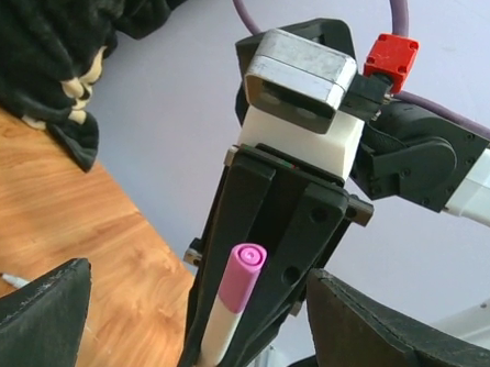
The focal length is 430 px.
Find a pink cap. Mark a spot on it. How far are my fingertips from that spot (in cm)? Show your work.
Where the fingertips would meet: pixel (196, 275), depth ≈ 14.9 cm
Pink cap: pixel (238, 279), depth ≈ 15.4 cm
Forward = object depth - fingertip depth = 15.4 - 14.9 = 0.5 cm
Right of the fingertips ≈ 1.5 cm
Down from the fingertips ≈ 0.2 cm
Straight-line distance = √(forward² + right² + down²) = √(0.5² + 1.5² + 0.2²) = 1.6 cm
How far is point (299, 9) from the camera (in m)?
0.640
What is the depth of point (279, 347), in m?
0.780
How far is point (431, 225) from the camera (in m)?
0.674
